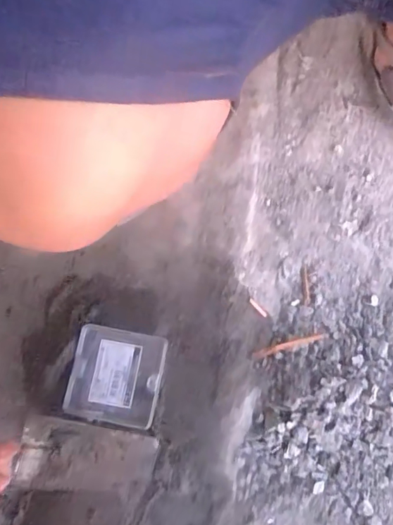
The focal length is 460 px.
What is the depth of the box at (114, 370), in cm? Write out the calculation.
Edges: (125, 330), (108, 423)
Real span ≈ 11.1 cm
Apparent span = √((125 - 108)² + (423 - 330)²) = 95 px
Distance from the camera = focal length · real span / apparent span = 460 · 11.1 / 95 = 53.7 cm
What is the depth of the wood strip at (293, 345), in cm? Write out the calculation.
Edges: (252, 356), (324, 334)
Real span ≈ 9.2 cm
Apparent span = √((324 - 252)² + (356 - 334)²) = 75 px
Distance from the camera = focal length · real span / apparent span = 460 · 9.2 / 75 = 56.4 cm
